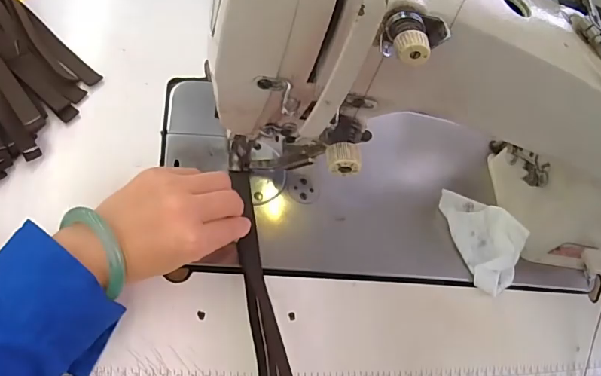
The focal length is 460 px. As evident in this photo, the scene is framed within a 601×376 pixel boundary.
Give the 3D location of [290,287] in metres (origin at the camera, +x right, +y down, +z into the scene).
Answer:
(-0.007, 0.075, 0.345)

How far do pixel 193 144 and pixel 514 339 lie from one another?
337 mm

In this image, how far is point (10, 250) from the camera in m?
0.25

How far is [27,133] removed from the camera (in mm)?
322

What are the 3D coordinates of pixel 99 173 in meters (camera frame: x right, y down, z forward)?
(-0.157, -0.016, 0.342)

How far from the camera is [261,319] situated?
31.7 centimetres

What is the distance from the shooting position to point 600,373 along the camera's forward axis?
40.2 centimetres

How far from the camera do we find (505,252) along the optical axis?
414 mm

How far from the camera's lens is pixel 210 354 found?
304mm

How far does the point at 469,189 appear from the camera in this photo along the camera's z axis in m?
0.46

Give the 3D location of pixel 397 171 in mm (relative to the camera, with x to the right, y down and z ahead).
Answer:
(91, -18, 427)

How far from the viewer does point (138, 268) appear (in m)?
0.27

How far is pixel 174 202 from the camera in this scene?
27.4cm
